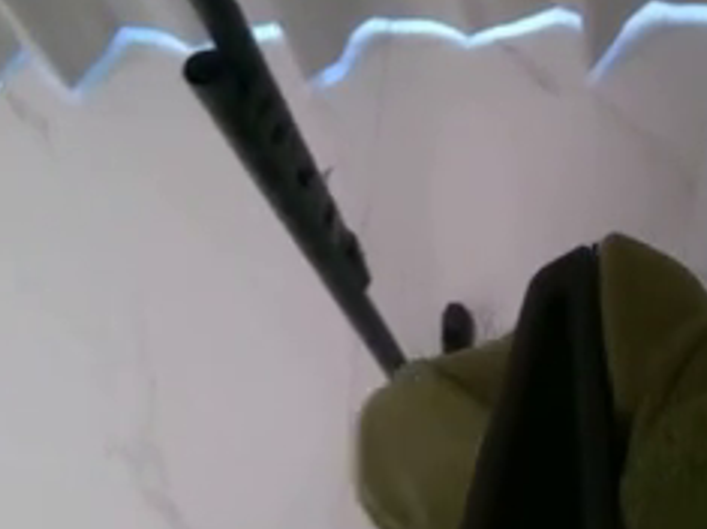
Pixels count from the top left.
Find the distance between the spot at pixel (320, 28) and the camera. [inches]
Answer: ~58.4 inches.
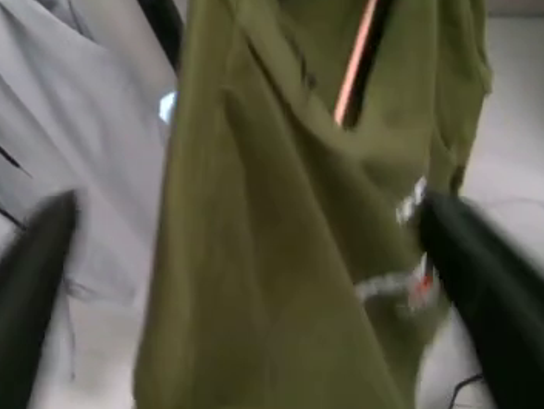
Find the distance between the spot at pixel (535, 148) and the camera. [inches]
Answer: ~50.4 inches.
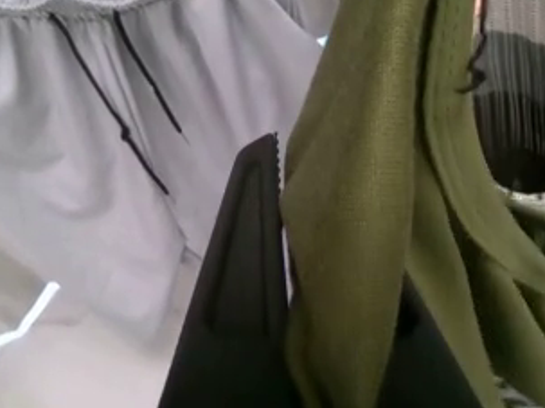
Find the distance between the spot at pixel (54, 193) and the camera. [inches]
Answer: ~25.5 inches.
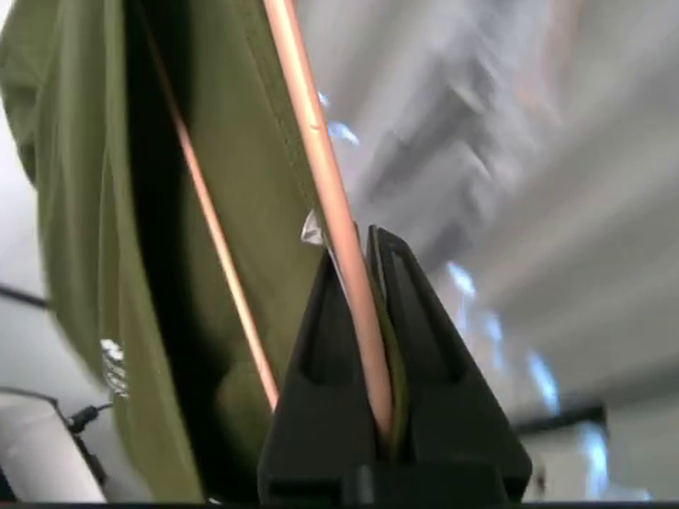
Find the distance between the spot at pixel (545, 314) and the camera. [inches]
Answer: ~49.2 inches.
